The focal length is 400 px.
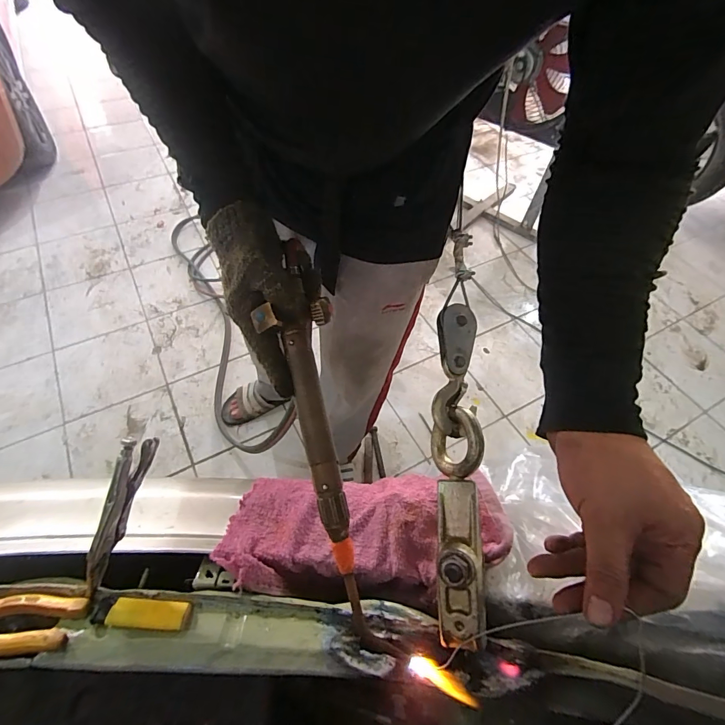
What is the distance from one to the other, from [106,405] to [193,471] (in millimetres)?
425

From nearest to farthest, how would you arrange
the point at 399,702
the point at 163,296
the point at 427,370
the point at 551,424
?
the point at 551,424 < the point at 399,702 < the point at 427,370 < the point at 163,296

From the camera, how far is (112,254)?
5.775 ft

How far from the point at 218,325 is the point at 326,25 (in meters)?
1.246

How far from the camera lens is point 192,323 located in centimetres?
149.3

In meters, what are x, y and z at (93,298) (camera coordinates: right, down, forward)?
(-1.072, -0.255, 1.588)

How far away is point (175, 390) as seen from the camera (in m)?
1.338

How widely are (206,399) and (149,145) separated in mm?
1756

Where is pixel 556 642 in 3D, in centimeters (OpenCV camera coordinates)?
(17.5, 25.2, 35.9)

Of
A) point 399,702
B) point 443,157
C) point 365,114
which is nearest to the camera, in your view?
point 365,114

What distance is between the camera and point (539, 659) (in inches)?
13.34

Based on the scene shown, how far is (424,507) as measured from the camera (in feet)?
1.465

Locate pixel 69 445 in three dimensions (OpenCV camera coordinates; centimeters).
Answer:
(-91.5, 26.0, 124.4)

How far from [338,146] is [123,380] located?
1.262 meters

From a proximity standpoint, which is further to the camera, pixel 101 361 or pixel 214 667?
pixel 101 361

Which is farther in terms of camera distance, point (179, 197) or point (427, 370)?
point (179, 197)

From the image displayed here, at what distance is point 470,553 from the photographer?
1.142 feet

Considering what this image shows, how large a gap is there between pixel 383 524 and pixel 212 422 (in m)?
0.947

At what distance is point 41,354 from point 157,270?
0.522 meters

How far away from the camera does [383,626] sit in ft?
1.218

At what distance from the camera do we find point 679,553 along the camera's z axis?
0.243 metres

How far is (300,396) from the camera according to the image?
36.3cm

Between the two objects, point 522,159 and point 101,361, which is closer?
point 101,361
